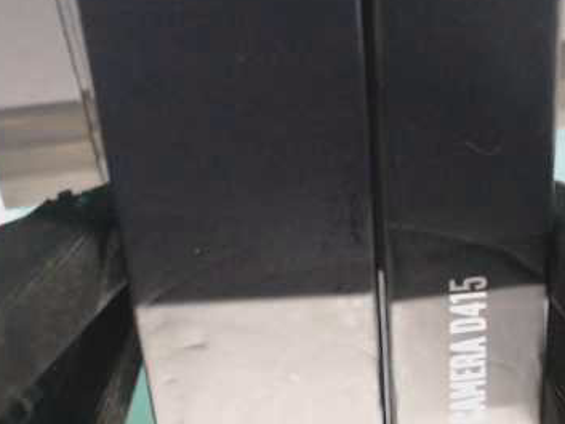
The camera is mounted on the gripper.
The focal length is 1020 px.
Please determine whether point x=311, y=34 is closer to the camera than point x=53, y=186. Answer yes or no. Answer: yes
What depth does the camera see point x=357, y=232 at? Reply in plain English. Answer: 12.6 cm.
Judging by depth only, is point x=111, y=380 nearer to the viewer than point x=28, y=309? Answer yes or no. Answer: no
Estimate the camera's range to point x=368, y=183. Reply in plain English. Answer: Maybe 12.3 cm.
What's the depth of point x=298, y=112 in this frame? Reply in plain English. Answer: Roughly 11.8 cm.
